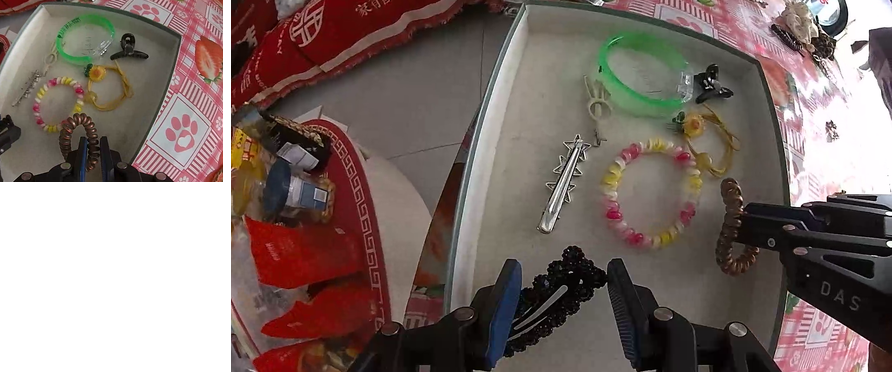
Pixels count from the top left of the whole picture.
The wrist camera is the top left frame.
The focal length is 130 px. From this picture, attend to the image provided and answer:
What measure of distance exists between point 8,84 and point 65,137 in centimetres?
14.8

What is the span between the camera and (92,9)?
14.7 centimetres

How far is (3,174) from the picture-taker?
130 mm

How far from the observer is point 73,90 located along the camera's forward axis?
147 mm

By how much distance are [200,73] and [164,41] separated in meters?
0.067

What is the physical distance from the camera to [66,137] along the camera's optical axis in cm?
10.1

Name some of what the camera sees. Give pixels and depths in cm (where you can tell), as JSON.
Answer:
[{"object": "brown spiral hair tie", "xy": [75, 131]}, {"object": "tablecloth", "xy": [200, 112], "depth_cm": 13.6}, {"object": "table", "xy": [217, 105]}]

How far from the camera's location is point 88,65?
0.144 metres

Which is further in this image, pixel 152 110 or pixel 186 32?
pixel 186 32

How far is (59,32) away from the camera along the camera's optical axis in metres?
0.152

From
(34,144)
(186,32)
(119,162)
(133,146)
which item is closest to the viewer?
(119,162)

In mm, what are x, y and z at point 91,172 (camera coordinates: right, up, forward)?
(-21, -95, 128)

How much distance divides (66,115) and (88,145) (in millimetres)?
50

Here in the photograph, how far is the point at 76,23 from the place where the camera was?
0.533 ft

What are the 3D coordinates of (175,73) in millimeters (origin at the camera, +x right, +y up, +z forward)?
(83, 24, 149)

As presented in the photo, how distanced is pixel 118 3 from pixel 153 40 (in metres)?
0.095

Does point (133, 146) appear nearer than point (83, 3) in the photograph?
Yes

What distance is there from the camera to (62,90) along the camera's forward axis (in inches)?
5.86
